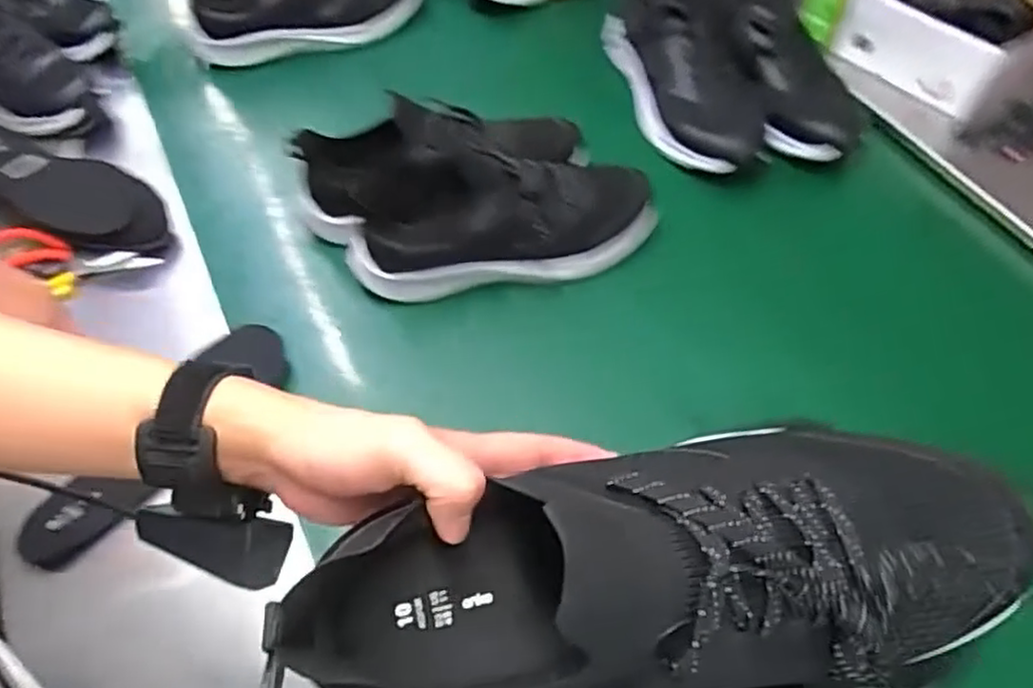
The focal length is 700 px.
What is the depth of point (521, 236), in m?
0.67
